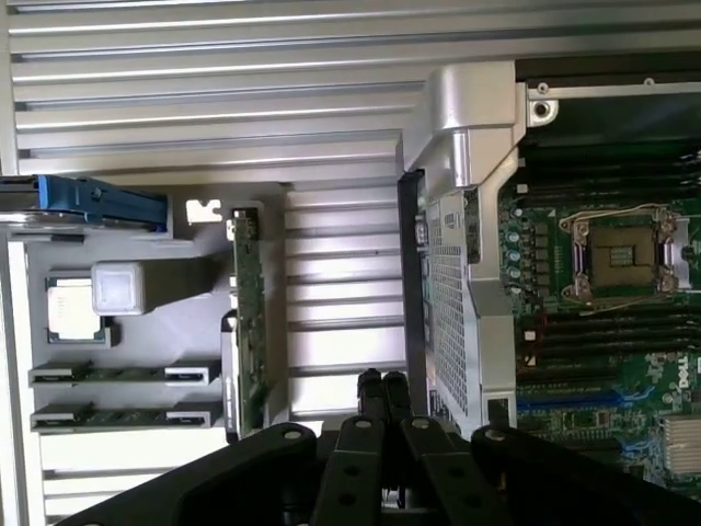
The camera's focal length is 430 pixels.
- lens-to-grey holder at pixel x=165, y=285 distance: 26 centimetres
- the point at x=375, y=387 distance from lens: 15 centimetres
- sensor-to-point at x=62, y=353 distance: 36 centimetres
